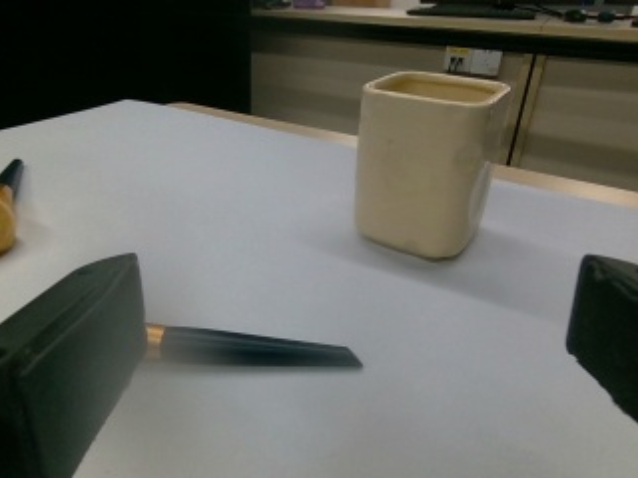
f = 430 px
does the camera sit more than 17 cm from the spot at pixel (479, 295)
yes

does the camera sit more than 300 cm from the spot at pixel (515, 156)
no

does the camera sit more than 40 cm from the spot at pixel (160, 397)
no

